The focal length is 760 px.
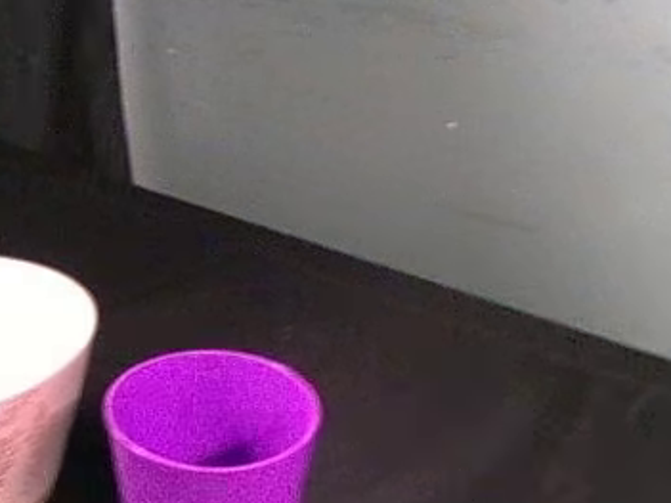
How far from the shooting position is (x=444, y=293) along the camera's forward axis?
1.652 feet

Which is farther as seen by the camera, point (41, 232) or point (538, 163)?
point (538, 163)

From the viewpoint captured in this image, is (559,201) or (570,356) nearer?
(570,356)

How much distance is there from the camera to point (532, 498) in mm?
327

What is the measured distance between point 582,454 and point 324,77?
0.60m

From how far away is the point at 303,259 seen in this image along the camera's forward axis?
53.3 cm

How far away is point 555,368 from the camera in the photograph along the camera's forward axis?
0.43 meters

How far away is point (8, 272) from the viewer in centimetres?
31.5

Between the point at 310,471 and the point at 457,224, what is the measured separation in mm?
535

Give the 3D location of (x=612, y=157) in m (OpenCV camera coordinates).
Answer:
(0.254, -0.085, 0.727)

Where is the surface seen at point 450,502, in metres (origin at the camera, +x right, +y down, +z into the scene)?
(0.048, 0.106, 0.320)

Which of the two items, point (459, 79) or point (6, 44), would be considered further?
point (6, 44)

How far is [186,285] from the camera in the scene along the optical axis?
0.48m

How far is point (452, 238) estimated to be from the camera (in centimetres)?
83.9

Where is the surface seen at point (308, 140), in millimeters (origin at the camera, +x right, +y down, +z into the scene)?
(-33, -131, 906)

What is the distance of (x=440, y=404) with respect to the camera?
387 mm

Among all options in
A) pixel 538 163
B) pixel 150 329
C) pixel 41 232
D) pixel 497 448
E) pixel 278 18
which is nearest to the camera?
pixel 497 448

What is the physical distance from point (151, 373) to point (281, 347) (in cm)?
18.3

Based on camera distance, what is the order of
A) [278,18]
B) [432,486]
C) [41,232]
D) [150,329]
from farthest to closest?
[278,18] → [41,232] → [150,329] → [432,486]

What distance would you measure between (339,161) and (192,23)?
0.27m

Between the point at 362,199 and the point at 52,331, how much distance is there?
61.1cm

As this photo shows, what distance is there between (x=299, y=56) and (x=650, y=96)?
0.38 m

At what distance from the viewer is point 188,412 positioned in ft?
0.84
